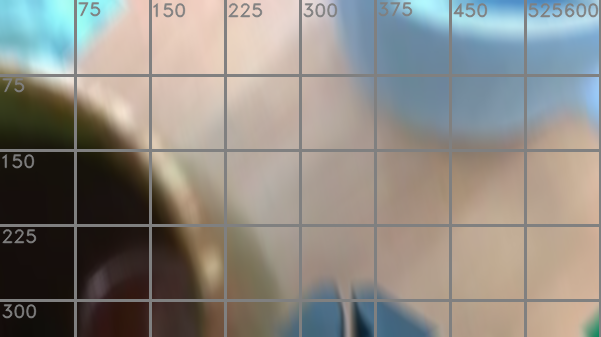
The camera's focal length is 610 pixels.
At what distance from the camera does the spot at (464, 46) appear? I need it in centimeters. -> 12.4 centimeters.
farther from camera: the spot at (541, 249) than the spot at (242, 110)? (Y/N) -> N.
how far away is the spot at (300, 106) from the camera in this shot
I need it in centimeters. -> 21.0 centimeters.
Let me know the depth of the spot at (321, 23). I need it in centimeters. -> 21.6 centimeters.
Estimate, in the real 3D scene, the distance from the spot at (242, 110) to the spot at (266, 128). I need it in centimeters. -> 1.1 centimeters.
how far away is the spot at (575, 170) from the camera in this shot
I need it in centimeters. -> 18.7 centimeters.
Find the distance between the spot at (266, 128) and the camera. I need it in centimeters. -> 21.0 centimeters.
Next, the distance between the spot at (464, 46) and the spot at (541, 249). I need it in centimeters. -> 8.7 centimeters.
